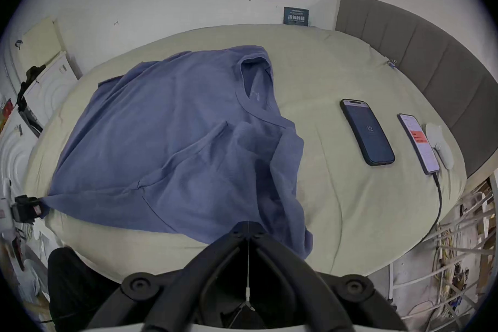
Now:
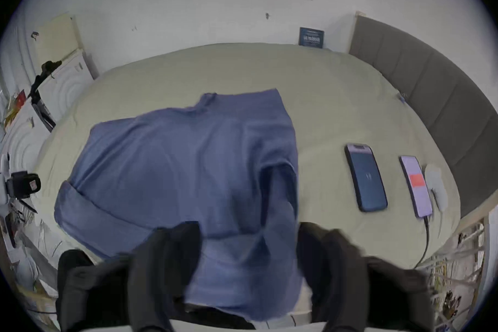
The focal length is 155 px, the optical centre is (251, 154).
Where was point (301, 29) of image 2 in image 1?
[286, 8]
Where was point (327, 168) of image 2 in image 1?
[324, 121]
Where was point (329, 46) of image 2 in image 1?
[315, 23]
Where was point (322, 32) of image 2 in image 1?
[306, 11]
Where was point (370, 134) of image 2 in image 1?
[364, 92]
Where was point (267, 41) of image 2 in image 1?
[251, 22]
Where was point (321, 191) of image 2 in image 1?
[321, 143]
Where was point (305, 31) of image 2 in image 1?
[289, 11]
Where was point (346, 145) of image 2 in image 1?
[341, 100]
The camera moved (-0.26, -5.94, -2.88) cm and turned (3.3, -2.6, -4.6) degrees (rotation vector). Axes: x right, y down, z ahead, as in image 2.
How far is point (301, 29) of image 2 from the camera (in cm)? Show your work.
Same point in image 1: (286, 8)
Lens distortion: too large to triangulate
Depth ≈ 77.2 cm
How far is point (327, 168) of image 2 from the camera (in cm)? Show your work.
Same point in image 1: (324, 121)
Lens distortion: too large to triangulate
Depth ≈ 27.4 cm
